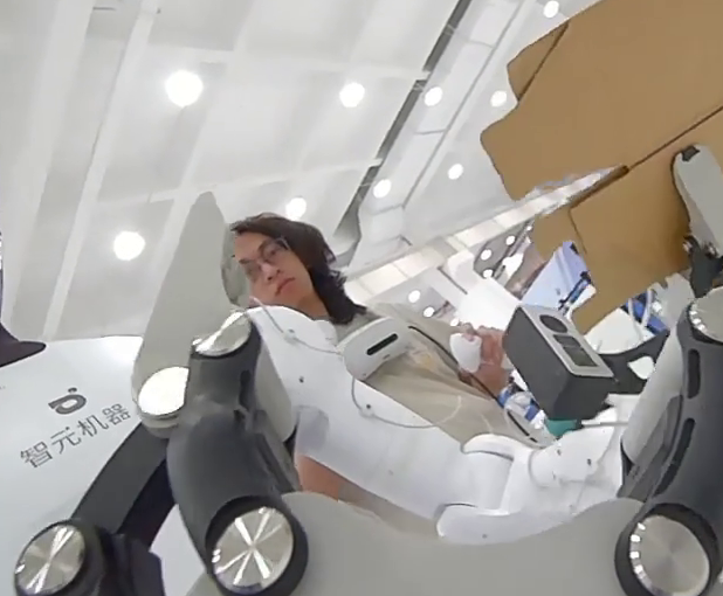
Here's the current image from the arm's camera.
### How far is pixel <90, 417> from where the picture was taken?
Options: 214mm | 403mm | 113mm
403mm

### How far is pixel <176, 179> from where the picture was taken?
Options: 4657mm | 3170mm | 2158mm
4657mm

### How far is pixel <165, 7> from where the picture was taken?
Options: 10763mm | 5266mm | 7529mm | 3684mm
3684mm

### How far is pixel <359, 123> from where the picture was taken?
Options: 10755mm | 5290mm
5290mm

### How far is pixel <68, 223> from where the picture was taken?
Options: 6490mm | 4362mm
4362mm

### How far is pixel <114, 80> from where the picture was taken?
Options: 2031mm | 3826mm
3826mm

